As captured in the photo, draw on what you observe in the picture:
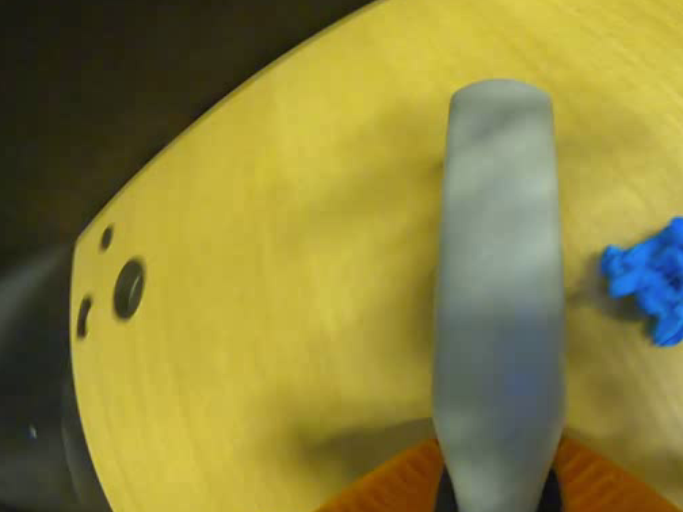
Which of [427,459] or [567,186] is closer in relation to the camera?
[427,459]

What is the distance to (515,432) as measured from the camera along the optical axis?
0.09 metres

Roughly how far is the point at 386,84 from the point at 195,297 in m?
0.18

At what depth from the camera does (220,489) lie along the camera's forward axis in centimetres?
20.2

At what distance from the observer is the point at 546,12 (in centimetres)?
19.9

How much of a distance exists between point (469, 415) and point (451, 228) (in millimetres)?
58

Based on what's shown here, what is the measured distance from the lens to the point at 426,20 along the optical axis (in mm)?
249

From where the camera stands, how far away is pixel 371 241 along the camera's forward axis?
20.1cm

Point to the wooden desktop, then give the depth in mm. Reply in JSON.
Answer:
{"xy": [277, 287], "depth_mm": 223}

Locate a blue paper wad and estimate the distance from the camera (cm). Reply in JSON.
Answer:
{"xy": [666, 276], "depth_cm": 11.0}

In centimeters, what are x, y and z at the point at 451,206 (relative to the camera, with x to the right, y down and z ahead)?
(3.2, -1.6, 12.2)

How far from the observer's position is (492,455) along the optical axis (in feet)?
0.31

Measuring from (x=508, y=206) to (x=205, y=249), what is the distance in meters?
0.21

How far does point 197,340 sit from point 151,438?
0.302 feet

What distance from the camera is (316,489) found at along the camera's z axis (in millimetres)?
171

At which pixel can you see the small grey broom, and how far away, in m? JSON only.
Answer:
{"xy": [500, 260], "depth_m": 0.108}

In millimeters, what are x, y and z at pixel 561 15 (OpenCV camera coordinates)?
(115, -162, 192)

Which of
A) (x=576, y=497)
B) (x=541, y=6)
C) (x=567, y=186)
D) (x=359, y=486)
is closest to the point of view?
(x=576, y=497)

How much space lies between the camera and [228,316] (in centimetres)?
23.7

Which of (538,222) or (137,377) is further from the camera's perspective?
(137,377)
